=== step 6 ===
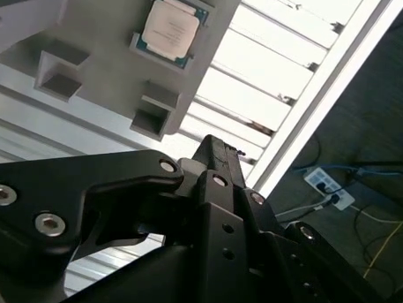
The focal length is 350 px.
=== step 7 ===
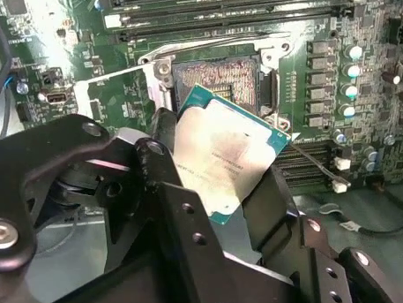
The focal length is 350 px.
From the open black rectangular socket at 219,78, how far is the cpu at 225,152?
Approx. 11.4 cm.
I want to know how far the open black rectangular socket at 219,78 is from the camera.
Approx. 24.4 cm.
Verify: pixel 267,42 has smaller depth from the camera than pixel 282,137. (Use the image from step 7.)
No.
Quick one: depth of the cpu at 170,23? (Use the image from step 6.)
Approx. 31.1 cm.
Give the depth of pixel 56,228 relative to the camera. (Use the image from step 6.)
Approx. 6.9 cm.
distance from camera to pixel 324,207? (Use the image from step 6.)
Approx. 142.8 cm.
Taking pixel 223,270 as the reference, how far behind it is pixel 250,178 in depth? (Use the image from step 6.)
Approx. 33.5 cm.
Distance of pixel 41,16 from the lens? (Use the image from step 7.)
Approx. 22.4 cm.
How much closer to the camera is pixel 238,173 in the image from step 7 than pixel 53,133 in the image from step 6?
24.1 cm.
